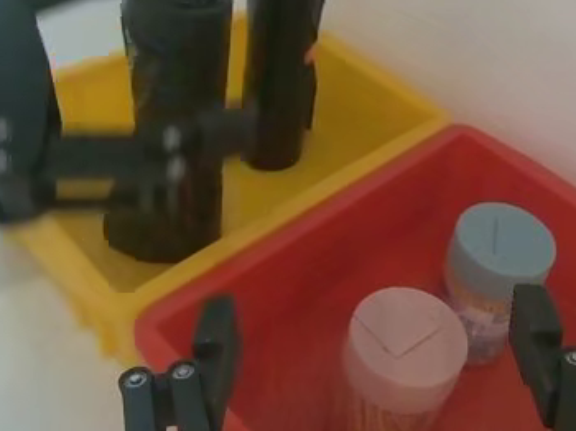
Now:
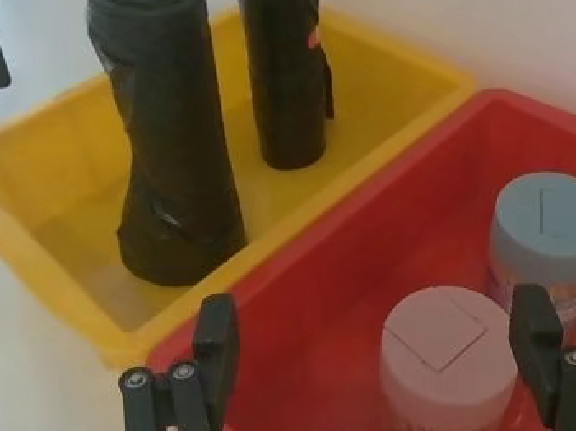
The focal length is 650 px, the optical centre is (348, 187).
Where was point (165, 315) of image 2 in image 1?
[156, 283]
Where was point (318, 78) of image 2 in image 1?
[306, 91]
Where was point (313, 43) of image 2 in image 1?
[308, 60]
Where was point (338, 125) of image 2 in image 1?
[314, 137]
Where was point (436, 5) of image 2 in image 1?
[421, 42]
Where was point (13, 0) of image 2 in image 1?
out of view
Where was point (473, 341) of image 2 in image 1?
[427, 337]
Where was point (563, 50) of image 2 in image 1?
[527, 100]
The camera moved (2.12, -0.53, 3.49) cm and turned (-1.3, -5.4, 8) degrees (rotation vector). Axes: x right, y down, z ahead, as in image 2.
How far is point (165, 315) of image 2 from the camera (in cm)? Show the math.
In image 1: (156, 283)
Lens distortion: small
Corrected for the turn = (156, 283) rotated by (1.3, 5.4, -8) degrees = (235, 287)
Parallax in x = 235 − 165 = 70 px
Pixels from centre = 235 − 348 = -113 px
Depth = (focal length × move right − pixels from centre × move ahead) ÷ parallax = (650 × 2.12 − (-113) × 3.49) ÷ 70 = (1378 − (-394.37)) ÷ 70 = 1772.37 ÷ 70 = 25.3 cm
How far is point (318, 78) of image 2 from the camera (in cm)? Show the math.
In image 1: (306, 91)
Lens distortion: small
Corrected for the turn = (306, 91) rotated by (1.3, 5.4, -8) degrees = (353, 79)
Parallax in x = 353 − 318 = 35 px
Pixels from centre = 353 − 348 = 5 px
Depth = (focal length × move right − pixels from centre × move ahead) ÷ parallax = (650 × 2.12 − 5 × 3.49) ÷ 35 = (1378 − 17.45) ÷ 35 = 1360.55 ÷ 35 = 38.9 cm
